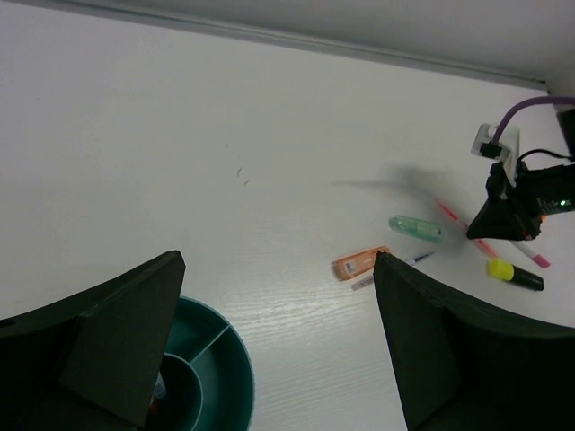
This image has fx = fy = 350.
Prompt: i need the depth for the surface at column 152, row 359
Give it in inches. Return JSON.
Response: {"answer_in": 4.6}

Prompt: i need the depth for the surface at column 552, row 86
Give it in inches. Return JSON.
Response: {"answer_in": 33.8}

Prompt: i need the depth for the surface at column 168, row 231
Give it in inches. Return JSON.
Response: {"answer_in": 15.1}

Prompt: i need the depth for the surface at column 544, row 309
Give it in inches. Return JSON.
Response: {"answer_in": 21.9}

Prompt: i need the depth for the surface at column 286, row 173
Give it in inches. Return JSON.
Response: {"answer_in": 18.3}

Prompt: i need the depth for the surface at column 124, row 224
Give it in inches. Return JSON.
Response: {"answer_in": 14.6}

